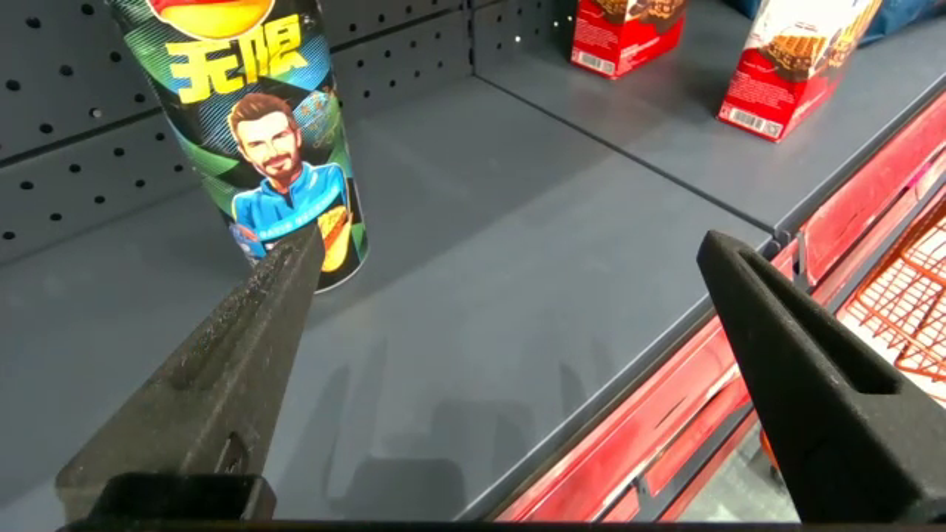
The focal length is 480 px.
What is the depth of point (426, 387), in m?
0.24
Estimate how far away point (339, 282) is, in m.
0.29
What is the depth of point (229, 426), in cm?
7.6
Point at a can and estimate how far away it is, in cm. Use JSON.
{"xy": [231, 53], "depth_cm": 19.1}
